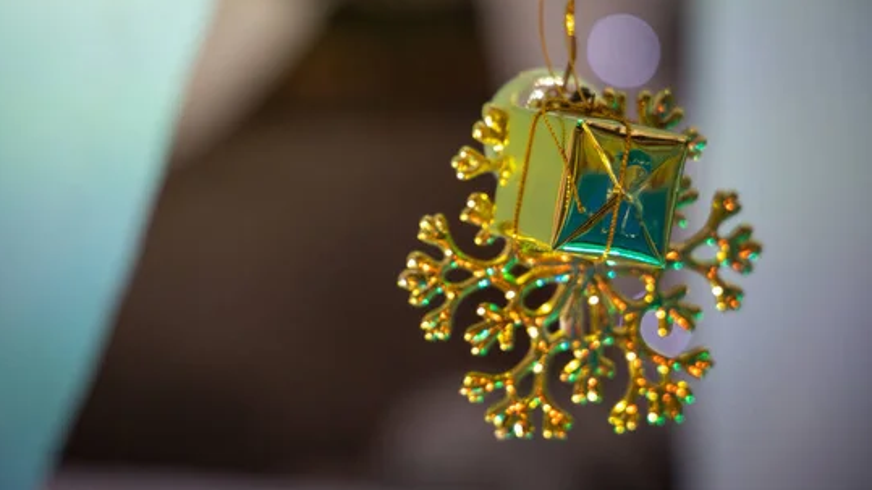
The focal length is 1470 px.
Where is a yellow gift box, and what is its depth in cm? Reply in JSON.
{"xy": [584, 178], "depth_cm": 28.5}
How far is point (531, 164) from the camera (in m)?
0.297
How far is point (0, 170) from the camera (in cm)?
41.3
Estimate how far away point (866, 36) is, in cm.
41.2
